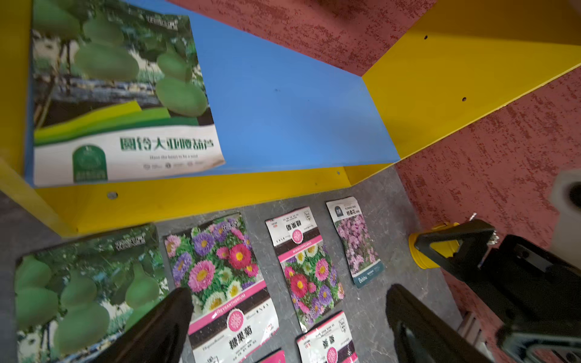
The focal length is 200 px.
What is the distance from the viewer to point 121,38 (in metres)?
0.18

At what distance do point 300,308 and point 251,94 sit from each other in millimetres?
309

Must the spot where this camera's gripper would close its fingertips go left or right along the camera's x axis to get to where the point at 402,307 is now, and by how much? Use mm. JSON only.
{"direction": "right", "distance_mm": 46}

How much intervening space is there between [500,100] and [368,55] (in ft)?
1.28

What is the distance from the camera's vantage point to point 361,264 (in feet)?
1.41

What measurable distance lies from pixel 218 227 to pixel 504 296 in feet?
1.08

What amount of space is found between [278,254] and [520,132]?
0.68 metres

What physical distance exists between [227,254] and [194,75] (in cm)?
22.1

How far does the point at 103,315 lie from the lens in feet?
0.69

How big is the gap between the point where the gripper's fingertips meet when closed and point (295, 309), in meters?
0.27

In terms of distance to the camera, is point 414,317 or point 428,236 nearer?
point 414,317

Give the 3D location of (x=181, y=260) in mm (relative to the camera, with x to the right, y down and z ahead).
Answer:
(-139, 99, 267)

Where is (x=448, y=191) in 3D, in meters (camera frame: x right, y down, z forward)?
(0.507, 0.033, 0.645)

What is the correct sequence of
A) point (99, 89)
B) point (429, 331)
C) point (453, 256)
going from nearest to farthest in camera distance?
point (429, 331) → point (99, 89) → point (453, 256)

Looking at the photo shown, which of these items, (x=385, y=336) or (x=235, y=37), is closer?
(x=235, y=37)

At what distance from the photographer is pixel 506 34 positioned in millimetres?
290

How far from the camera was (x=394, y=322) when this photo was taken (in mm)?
89

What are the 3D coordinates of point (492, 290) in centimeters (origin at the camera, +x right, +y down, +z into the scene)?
(20.3, 10.3, 20.2)

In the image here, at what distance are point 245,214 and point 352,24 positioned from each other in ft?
1.61

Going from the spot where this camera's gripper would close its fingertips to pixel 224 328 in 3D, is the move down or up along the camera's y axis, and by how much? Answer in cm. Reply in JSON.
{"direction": "down", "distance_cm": 12.9}

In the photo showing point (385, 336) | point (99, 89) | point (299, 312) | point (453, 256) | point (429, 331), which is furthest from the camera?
point (385, 336)

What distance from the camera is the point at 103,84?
0.511ft

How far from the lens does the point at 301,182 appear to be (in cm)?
42.5

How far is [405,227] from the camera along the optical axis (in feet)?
1.97

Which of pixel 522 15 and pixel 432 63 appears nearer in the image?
pixel 522 15

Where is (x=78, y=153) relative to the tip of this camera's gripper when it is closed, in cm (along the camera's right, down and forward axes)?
(-13.7, -6.7, 3.8)

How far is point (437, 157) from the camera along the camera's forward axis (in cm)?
66.4
